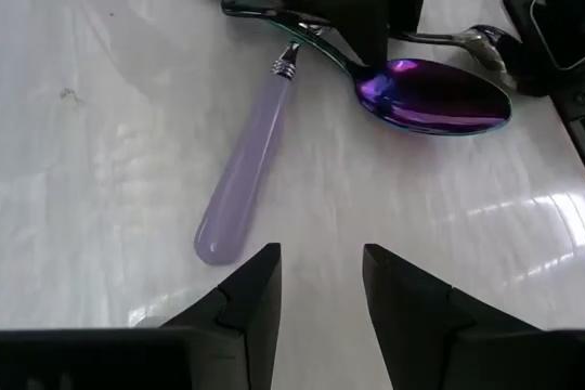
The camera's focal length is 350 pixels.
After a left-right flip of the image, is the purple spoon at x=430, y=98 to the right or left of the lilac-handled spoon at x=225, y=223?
left
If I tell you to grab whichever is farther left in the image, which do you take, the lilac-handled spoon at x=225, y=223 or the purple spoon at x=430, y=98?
the lilac-handled spoon
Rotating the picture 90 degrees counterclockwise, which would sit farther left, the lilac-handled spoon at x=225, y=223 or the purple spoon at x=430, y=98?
the purple spoon
